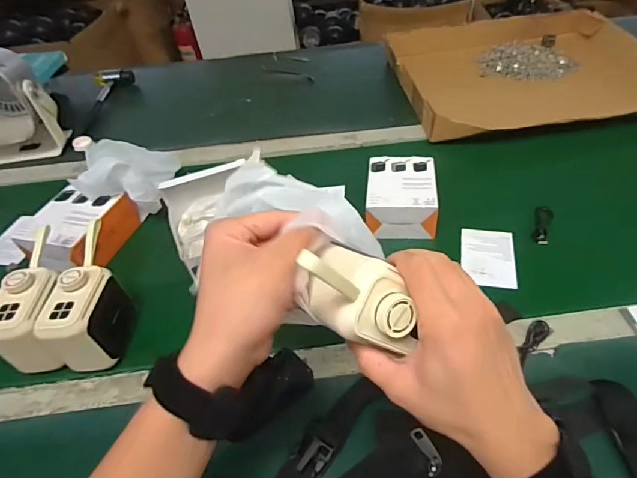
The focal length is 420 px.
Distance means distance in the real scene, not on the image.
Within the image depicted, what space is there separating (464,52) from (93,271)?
0.901 metres

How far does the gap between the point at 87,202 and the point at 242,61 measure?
2.011ft

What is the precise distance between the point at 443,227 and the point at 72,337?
474 millimetres

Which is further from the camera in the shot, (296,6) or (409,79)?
(296,6)

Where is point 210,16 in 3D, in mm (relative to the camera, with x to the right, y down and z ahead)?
(-570, -1210, 2314)

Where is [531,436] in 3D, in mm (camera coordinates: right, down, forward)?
(127, 116, 237)

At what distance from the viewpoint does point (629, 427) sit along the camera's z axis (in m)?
0.363

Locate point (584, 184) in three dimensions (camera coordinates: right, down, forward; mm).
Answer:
(440, -90, 639)

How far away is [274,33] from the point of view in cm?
239.6

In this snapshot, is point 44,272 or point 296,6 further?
point 296,6

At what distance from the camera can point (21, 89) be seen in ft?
2.502

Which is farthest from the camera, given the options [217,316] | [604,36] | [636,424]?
[604,36]

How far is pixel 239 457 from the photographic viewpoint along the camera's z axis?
1.304ft

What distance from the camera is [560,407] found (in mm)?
400

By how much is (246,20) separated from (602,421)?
2510 mm

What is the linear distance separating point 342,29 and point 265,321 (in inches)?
92.18

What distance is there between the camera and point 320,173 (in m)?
0.722

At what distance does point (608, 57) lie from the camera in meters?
0.853

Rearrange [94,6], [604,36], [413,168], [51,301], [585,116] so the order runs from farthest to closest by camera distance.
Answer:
[94,6]
[604,36]
[585,116]
[413,168]
[51,301]

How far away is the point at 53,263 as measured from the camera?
58.9 centimetres

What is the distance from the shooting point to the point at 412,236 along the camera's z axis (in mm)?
581

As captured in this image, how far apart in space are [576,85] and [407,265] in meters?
0.804

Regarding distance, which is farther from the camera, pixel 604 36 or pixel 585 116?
pixel 604 36
